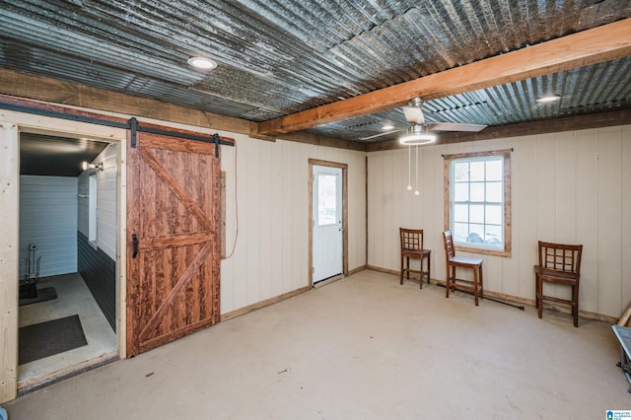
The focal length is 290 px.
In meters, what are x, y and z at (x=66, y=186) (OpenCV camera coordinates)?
(-5.21, -0.49, 6.16)

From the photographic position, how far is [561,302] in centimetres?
367

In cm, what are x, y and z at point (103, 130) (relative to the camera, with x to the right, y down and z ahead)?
(-201, -75, 278)

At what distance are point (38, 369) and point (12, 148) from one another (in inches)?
76.6

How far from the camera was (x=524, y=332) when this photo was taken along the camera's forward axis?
11.3 feet

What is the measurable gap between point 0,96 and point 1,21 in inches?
34.6

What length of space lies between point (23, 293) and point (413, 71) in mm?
6293

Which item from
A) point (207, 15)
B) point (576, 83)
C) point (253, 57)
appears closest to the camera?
point (207, 15)

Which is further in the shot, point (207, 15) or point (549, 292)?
point (549, 292)

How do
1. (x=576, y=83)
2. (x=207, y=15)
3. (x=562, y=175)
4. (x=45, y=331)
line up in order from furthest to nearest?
(x=562, y=175) > (x=45, y=331) > (x=576, y=83) > (x=207, y=15)

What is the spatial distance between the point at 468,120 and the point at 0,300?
17.5 ft

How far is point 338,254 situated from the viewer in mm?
5652

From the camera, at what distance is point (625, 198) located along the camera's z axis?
364 cm

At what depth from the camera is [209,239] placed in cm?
357

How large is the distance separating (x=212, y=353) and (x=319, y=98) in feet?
9.32

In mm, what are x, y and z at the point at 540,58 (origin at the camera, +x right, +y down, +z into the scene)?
(1473, -989, 1924)

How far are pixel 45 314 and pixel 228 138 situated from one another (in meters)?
3.36

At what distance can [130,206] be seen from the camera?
9.67 feet

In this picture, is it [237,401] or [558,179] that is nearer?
[237,401]

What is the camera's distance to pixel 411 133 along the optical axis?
2.84m

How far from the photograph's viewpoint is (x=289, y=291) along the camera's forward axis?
464 cm

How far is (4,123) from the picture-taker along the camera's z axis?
90.6 inches

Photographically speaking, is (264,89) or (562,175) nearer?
(264,89)
